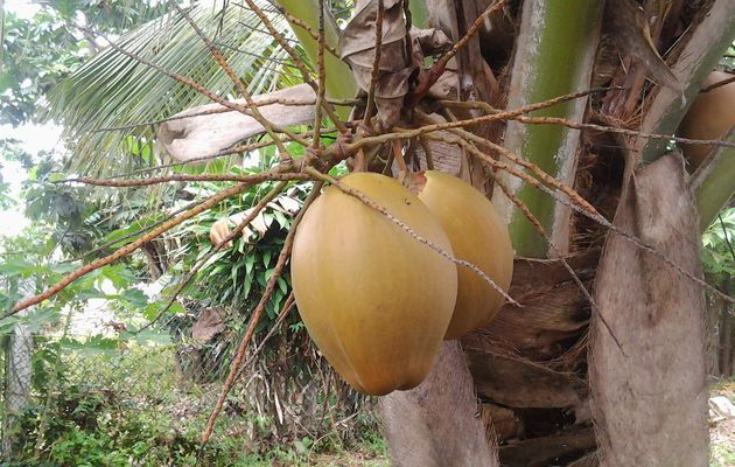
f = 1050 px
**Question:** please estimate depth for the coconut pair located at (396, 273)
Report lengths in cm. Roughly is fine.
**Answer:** approximately 133 cm

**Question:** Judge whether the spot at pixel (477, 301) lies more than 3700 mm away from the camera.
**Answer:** no

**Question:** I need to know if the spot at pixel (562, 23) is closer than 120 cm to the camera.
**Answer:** no

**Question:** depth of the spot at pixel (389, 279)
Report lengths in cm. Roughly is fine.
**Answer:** approximately 133 cm

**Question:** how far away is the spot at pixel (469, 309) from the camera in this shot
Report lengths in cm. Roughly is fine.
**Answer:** approximately 150 cm

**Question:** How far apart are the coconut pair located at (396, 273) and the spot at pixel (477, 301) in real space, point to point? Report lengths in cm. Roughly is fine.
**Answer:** approximately 21 cm

